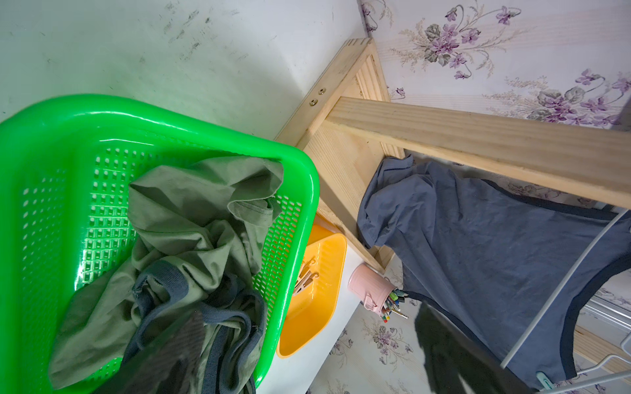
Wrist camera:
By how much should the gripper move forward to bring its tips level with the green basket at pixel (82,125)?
Approximately 76 mm.

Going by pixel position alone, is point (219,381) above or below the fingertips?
Point (219,381) appears below the fingertips in the image.

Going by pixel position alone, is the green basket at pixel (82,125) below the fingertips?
No.

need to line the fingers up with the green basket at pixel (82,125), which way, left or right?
From what I can see, left.

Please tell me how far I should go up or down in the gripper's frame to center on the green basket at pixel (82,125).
Move 63 mm up.

